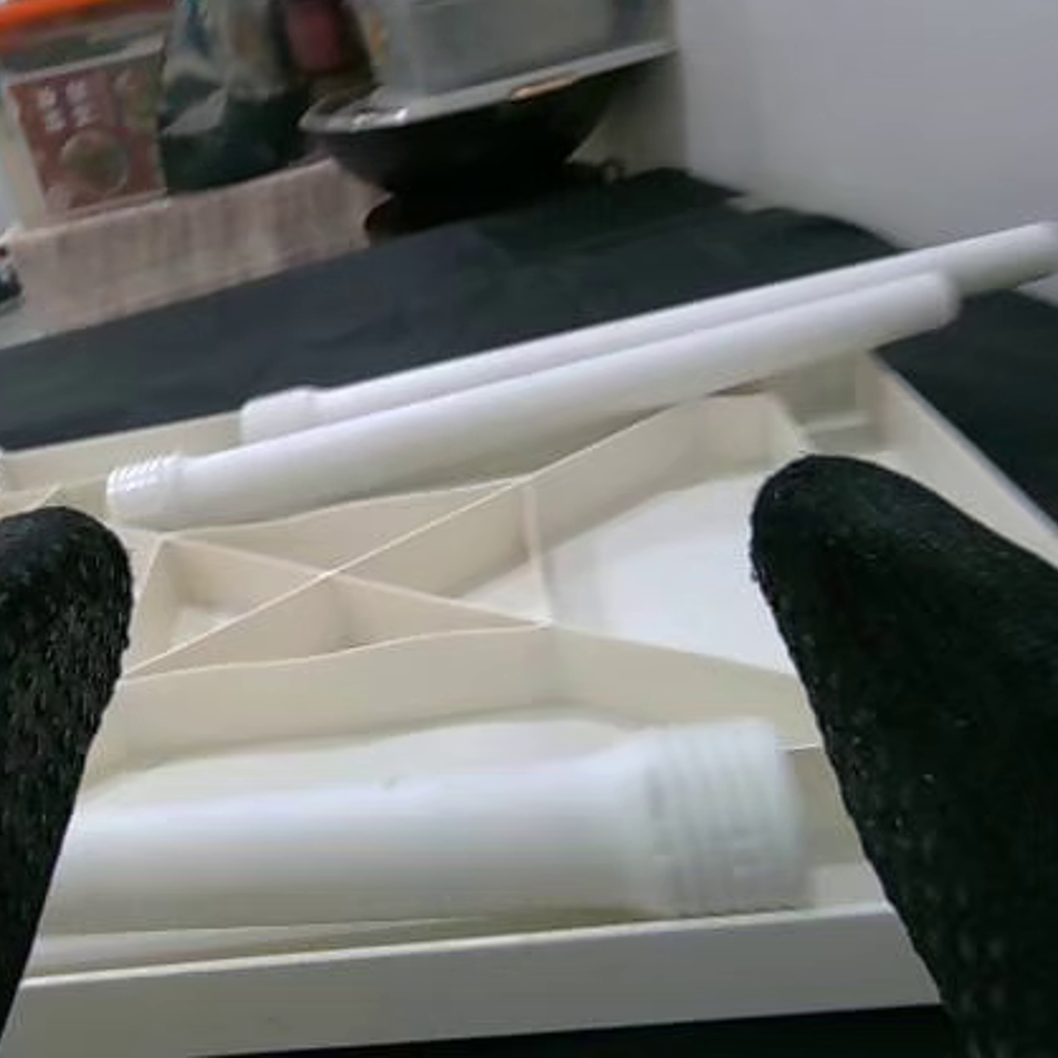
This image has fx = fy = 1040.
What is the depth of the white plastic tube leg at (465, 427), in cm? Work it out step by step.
True span ≈ 36.9 cm
Edge pixels: (111, 513), (958, 309)
Span in the image = √((958 - 111)² + (513 - 309)²) = 871 px
Distance = focal length × true span / span in the image = 1040 × 36.9 / 871 = 44.1 cm
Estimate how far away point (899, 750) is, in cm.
7.7
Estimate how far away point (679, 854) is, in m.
0.226
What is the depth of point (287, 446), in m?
0.455
